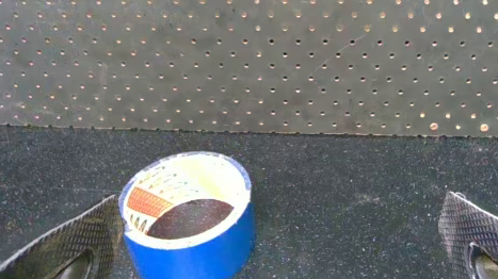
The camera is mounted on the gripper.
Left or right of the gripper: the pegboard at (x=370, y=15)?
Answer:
Right.
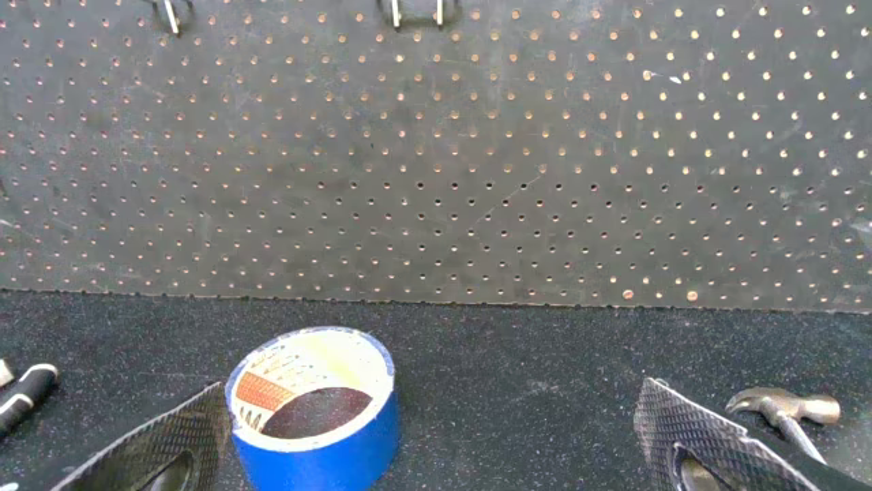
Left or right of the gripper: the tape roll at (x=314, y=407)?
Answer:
Left.
